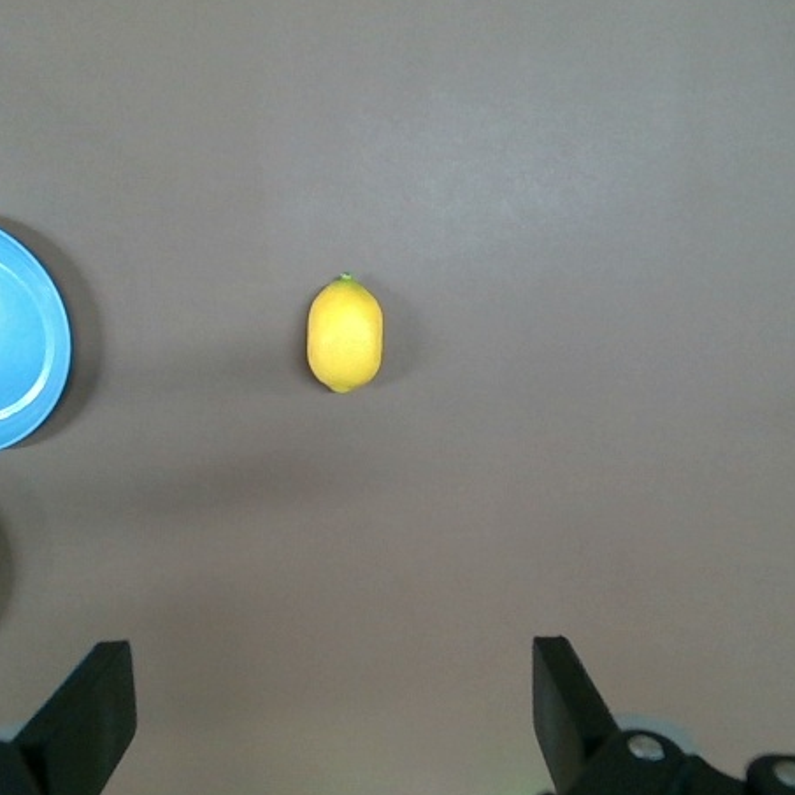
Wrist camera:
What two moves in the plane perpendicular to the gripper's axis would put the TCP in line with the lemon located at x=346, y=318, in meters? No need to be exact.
left by 0.01 meters and up by 0.08 meters
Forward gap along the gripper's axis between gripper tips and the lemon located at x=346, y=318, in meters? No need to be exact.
0.36 meters
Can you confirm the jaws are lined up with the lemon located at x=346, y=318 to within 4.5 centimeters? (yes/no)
no
